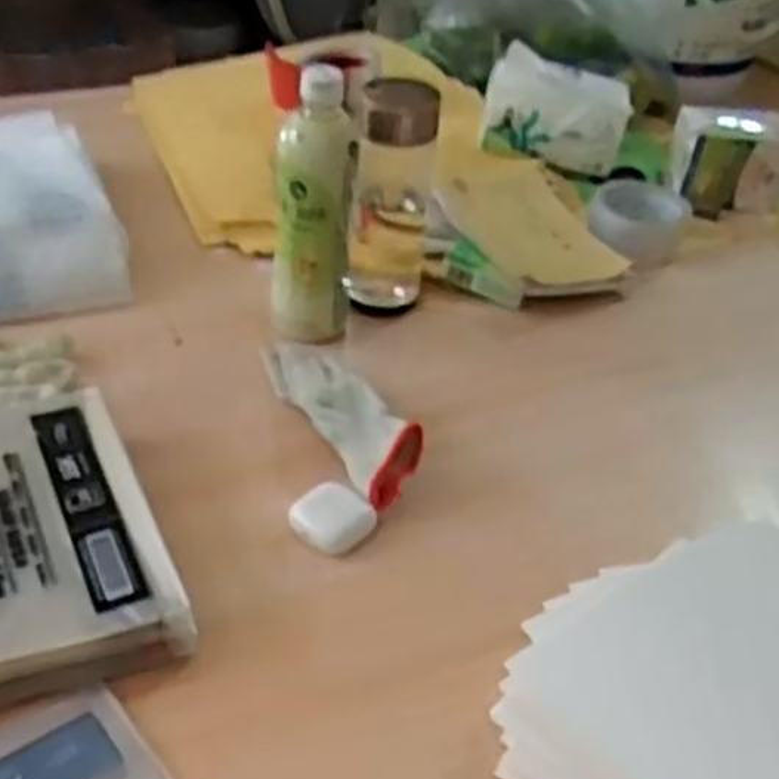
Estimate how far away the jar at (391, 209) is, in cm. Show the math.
Edge pixels: (403, 77), (382, 314)
Physical size ~ 19.7 cm
Apparent size = sqrt((403 - 382)**2 + (314 - 77)**2) = 238 px
Focal length ~ 1070 px
Depth = focal length * physical size / apparent size = 1070 * 19.7 / 238 = 88.6 cm
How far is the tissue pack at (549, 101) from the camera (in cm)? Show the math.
Edge pixels: (486, 84), (625, 132)
Physical size ~ 15.1 cm
Apparent size = sqrt((625 - 486)**2 + (132 - 84)**2) = 147 px
Depth = focal length * physical size / apparent size = 1070 * 15.1 / 147 = 109.9 cm
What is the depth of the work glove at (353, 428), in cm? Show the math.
Edge pixels: (270, 345), (405, 480)
Physical size ~ 13.9 cm
Apparent size = sqrt((405 - 270)**2 + (480 - 345)**2) = 191 px
Depth = focal length * physical size / apparent size = 1070 * 13.9 / 191 = 77.9 cm
